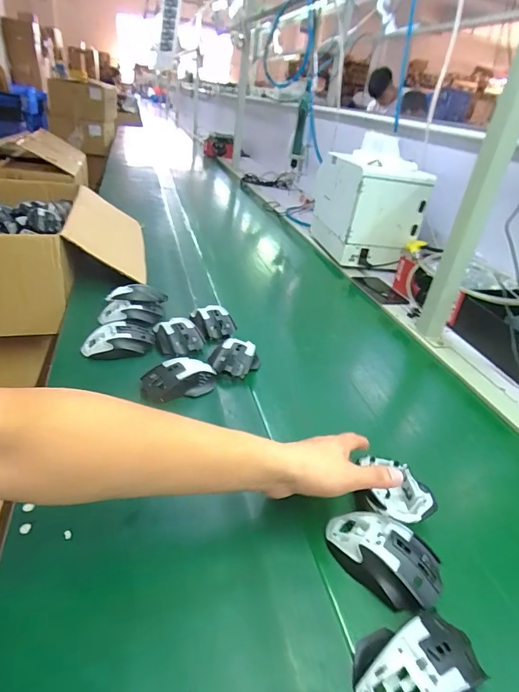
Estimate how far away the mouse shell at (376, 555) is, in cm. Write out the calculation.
Edge pixels: (331, 518), (436, 604)
Actual size ≈ 14.0 cm
Size in pixels = √((436 − 331)² + (604 − 518)²) = 136 px
Focal length ≈ 400 px
Depth = focal length × actual size / size in pixels = 400 × 14.0 / 136 = 41.2 cm
